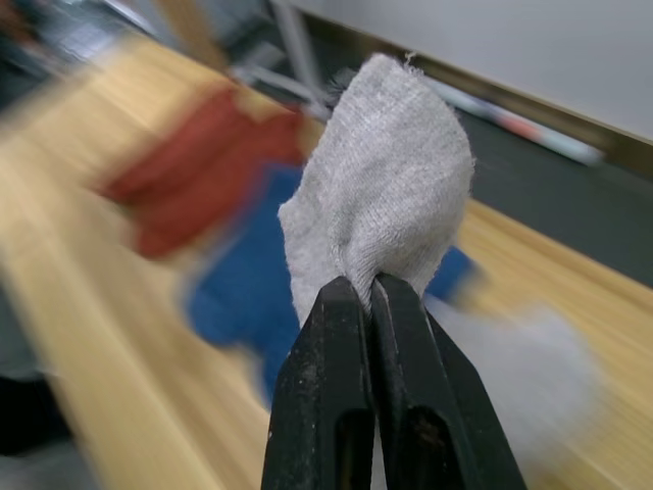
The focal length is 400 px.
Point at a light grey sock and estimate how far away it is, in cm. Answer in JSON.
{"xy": [383, 174], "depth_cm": 9.7}
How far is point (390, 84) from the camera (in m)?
0.101
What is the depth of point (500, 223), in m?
0.277
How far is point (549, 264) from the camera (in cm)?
25.3
